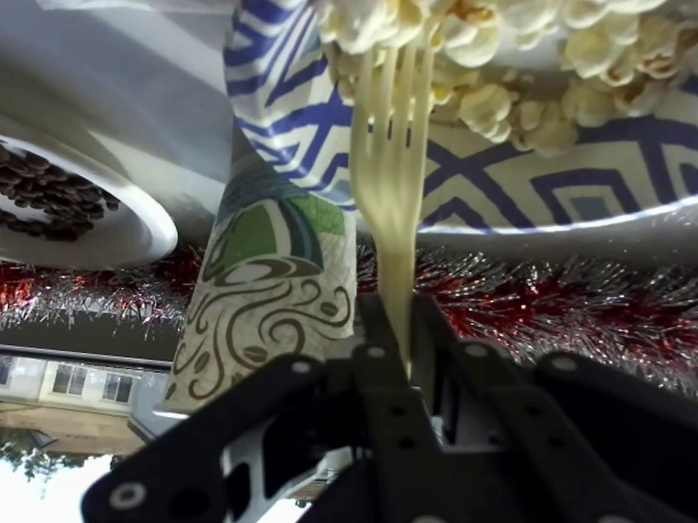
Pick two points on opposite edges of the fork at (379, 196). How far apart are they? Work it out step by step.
Real size ≈ 2.0 cm
Edges: (353, 195), (421, 200)
Size in pixels = sqrt((421 - 353)^2 + (200 - 195)^2) = 68 px
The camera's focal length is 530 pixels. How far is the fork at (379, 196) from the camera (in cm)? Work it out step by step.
Distance from the camera = focal length * real size / size in pixels = 530 * 2.0 / 68 = 15.6 cm
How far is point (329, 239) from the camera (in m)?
0.218
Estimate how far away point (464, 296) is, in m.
0.314
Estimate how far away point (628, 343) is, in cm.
30.5
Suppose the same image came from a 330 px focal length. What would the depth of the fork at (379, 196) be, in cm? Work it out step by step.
Distance from the camera = focal length * real size / size in pixels = 330 * 2.0 / 68 = 9.7 cm
